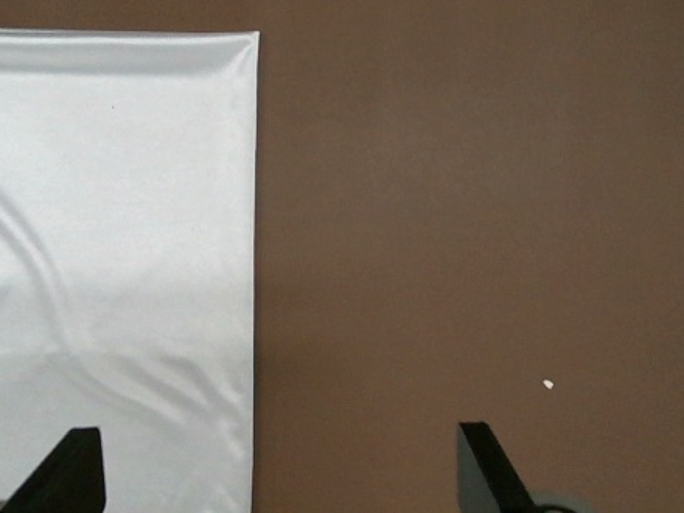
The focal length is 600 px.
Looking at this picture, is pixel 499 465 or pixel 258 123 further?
pixel 258 123

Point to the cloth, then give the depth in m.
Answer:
[39, 196], 0.596 m

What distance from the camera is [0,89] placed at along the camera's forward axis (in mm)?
586

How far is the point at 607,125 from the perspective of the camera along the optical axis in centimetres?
60.8

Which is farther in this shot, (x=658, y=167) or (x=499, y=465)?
(x=658, y=167)

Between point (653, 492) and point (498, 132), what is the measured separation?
1.312 feet

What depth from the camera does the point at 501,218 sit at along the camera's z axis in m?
0.612

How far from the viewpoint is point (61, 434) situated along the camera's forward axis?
0.615 m

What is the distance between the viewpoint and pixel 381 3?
0.593 metres

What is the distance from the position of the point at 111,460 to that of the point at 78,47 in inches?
16.61

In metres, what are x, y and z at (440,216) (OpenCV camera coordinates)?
(0.099, -0.041, 0.611)

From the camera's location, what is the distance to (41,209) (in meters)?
0.597

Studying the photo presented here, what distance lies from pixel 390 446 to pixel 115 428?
0.920 ft

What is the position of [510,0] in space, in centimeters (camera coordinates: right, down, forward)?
(17.1, -25.9, 59.6)

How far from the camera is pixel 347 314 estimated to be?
2.021 ft

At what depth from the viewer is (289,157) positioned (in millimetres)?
602

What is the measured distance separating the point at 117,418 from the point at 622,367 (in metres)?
0.517
